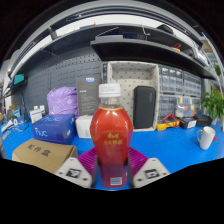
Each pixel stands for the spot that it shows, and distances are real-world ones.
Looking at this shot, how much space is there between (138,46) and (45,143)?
0.579m

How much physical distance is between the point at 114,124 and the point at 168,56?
560 millimetres

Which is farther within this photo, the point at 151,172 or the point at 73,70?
the point at 73,70

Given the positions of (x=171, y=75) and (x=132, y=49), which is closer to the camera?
(x=132, y=49)

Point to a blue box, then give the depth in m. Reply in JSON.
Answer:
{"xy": [53, 128], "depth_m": 0.270}

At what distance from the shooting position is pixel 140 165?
3.27 inches

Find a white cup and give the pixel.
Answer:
(206, 137)

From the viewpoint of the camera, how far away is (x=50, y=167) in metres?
0.127

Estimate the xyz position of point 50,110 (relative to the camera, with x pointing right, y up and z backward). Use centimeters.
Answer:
(-39.1, 0.6, -44.9)

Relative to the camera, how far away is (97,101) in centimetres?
44.8

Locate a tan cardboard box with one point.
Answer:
(42, 153)

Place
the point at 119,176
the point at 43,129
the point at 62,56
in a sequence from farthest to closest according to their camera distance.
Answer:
the point at 62,56
the point at 43,129
the point at 119,176

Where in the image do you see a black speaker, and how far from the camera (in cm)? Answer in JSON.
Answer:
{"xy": [144, 106], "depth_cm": 40.2}

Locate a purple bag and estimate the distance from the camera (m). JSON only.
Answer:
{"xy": [62, 100], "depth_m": 0.431}

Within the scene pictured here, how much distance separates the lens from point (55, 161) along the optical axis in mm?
154

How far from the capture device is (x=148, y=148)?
0.975ft

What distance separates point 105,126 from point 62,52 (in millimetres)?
886

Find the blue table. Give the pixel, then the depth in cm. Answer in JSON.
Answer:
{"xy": [160, 145], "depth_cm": 30.1}

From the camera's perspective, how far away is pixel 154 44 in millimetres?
281

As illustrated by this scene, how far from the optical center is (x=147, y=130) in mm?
433

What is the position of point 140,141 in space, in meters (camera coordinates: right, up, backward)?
(0.121, -0.130, -0.351)

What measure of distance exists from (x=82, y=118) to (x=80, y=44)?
0.654 meters

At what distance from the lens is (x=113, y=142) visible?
9.6 cm
